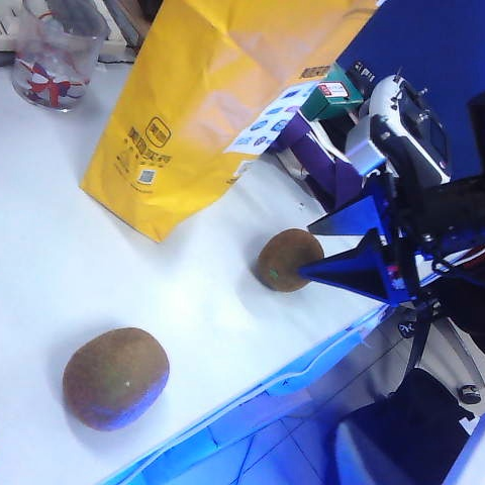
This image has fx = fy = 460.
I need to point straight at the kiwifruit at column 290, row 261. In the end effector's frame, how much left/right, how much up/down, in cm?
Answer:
Right: 8.7 cm / down: 14.6 cm.
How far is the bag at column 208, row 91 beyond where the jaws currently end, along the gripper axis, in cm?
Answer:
About 25.8 cm.
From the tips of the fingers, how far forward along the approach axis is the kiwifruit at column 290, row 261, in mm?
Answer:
About 309 mm.
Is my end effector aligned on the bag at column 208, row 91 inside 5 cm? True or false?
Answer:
True.
